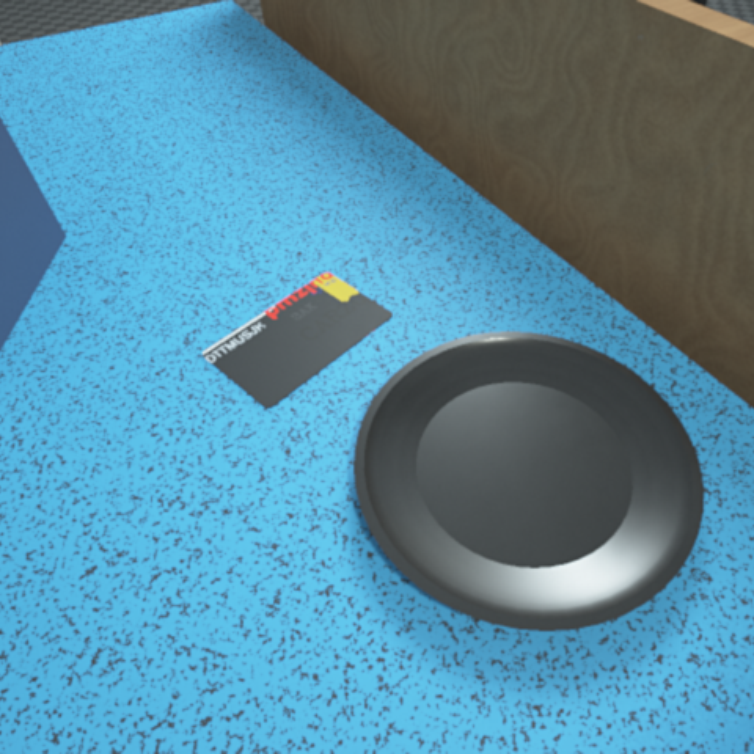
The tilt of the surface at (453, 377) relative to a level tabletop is 20°.
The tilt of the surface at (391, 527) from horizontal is 26°.
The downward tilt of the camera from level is 49°.
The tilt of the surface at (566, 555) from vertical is 89°.
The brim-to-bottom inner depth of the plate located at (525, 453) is 1 cm.
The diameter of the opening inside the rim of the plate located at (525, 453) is 14 cm.
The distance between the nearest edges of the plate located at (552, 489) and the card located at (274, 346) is 4 cm.
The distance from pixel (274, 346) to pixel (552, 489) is 15 cm.
